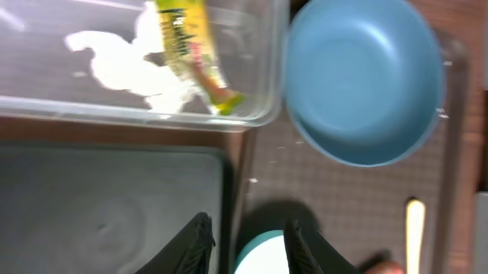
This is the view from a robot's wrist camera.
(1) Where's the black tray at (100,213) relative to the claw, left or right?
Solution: left
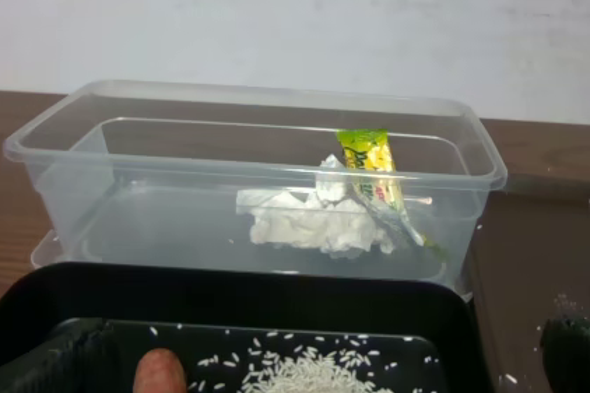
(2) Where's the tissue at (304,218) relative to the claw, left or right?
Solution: left
